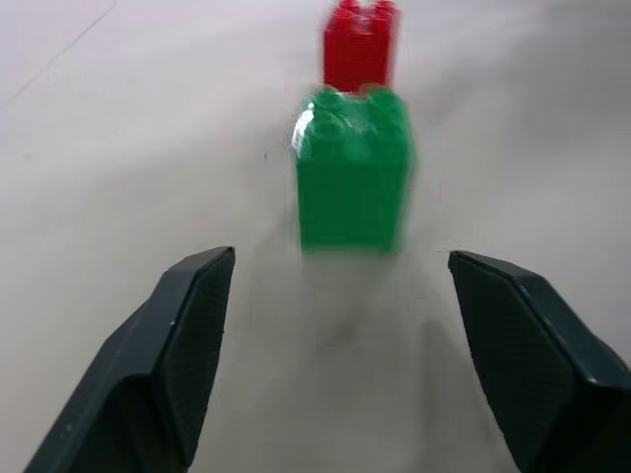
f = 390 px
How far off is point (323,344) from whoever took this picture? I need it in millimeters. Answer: 100 millimeters
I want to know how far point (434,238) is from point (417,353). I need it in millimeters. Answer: 39 millimeters
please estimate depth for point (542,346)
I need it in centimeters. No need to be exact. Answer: 6 centimeters
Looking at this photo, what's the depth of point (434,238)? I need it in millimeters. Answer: 121 millimeters
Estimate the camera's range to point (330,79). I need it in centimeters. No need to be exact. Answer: 17 centimeters
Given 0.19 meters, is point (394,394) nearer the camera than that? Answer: yep
